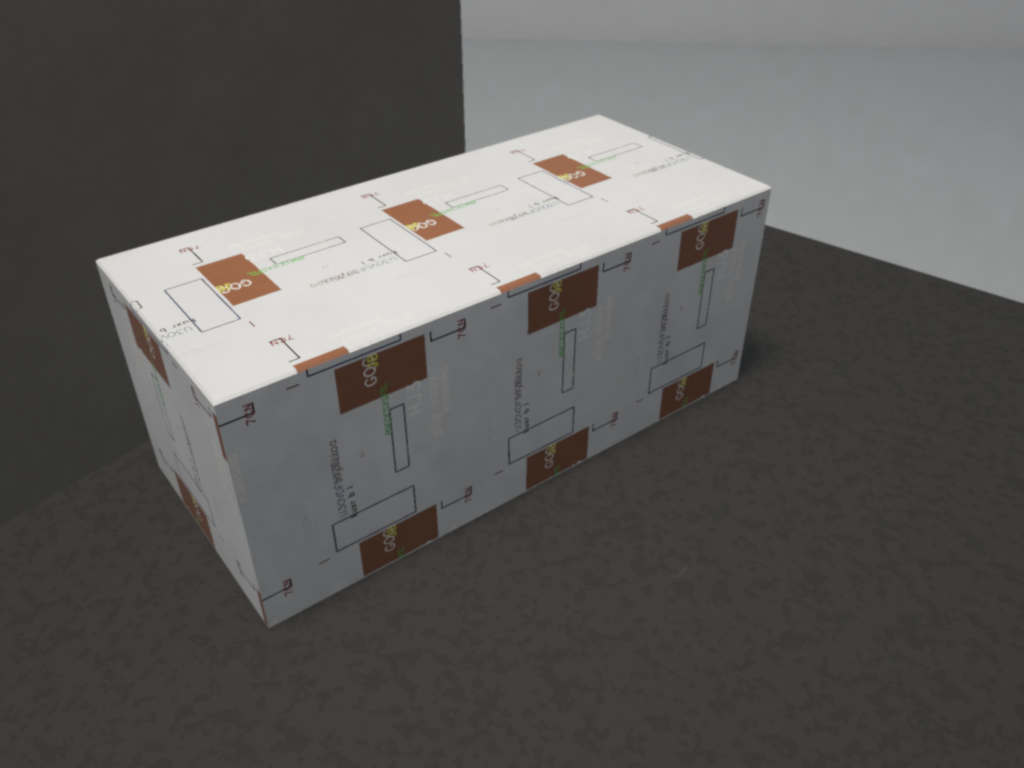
- Guess how far the box at (430, 343) is from the lens. Tell me briefly.
- It's roughly 0.284 m from the lens.
- As seen in the photo, which lies farther from the camera: pixel (854, 90) or pixel (506, 434)? Tell me briefly.
- pixel (854, 90)
- Could you estimate how far pixel (535, 150) is from the camera? Tell me briefly.
- It's roughly 0.387 m from the lens.
